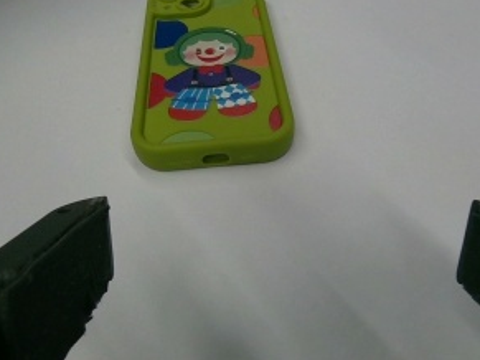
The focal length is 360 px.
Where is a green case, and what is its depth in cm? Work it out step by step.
Position in the image: (213, 113)
Edges: (139, 76), (282, 76)
Apparent size = 282 - 139 = 143 px
Physical size ≈ 7.4 cm
Depth = focal length · physical size / apparent size = 360 · 7.4 / 143 = 18.6 cm
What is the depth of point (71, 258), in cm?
7.0
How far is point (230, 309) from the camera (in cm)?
12.8
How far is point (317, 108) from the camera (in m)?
0.186
